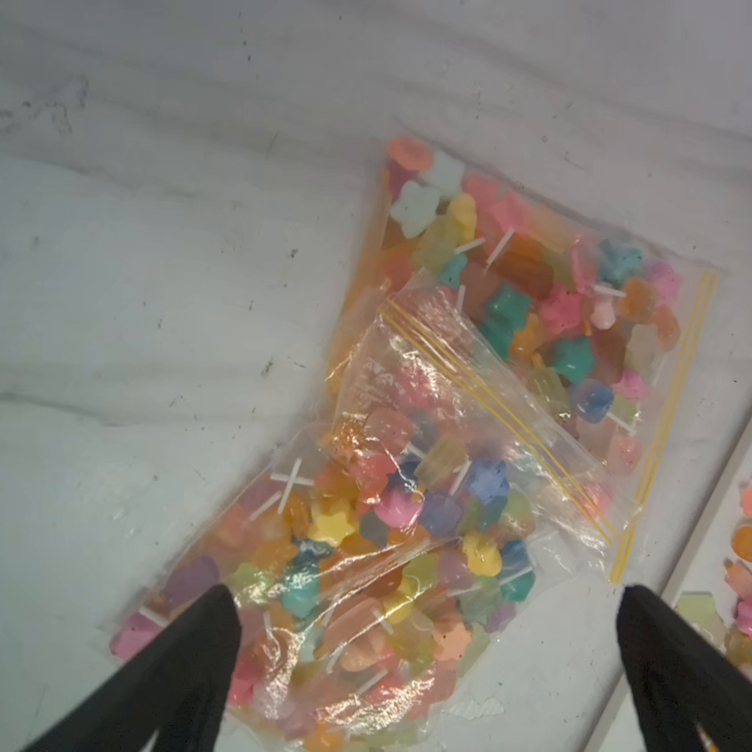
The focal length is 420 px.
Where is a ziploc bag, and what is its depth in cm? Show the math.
Pixel: (421, 510)
Edges: (269, 466), (489, 644)
Apparent size = √((489 - 269)² + (644 - 466)²) = 283 px
Actual size ≈ 14.8 cm
Depth = focal length × actual size / apparent size = 420 × 14.8 / 283 = 22.0 cm
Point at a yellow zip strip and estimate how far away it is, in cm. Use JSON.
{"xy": [709, 277], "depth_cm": 25.1}
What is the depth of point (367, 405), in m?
0.201
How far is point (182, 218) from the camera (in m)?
0.182
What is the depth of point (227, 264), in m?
0.188
